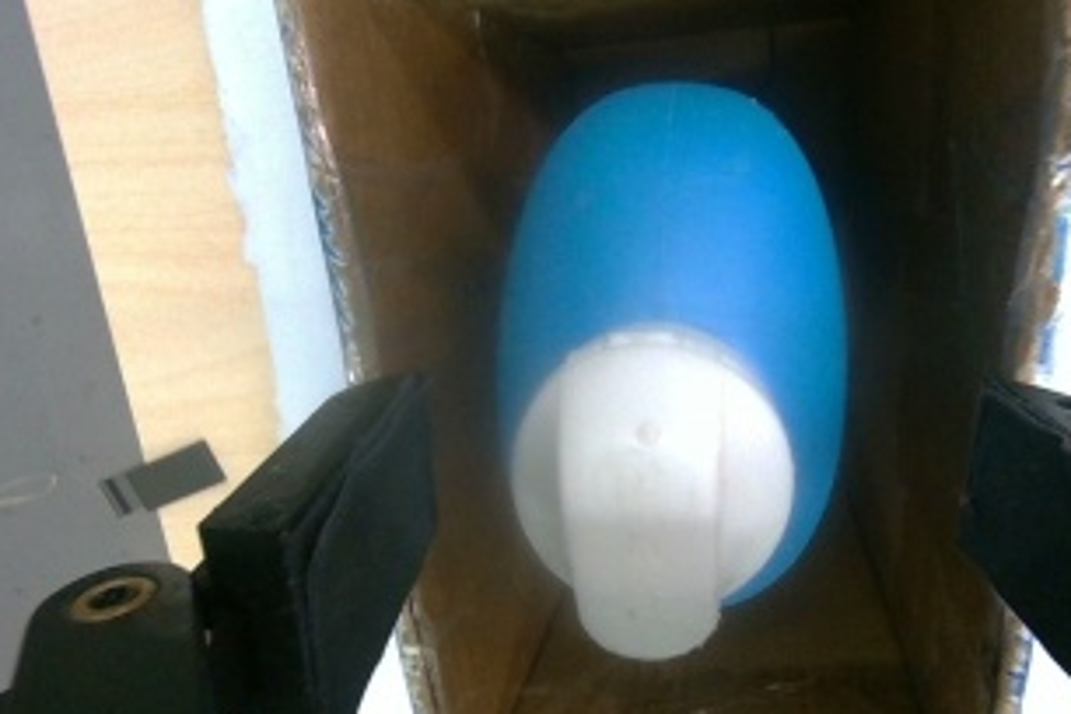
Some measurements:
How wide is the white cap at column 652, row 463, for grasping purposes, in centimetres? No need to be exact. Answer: About 3 centimetres
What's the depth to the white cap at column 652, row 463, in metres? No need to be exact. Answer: About 0.08 metres
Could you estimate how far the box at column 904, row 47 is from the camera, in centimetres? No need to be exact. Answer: About 16 centimetres
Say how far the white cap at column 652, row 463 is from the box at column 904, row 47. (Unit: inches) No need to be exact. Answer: About 5 inches
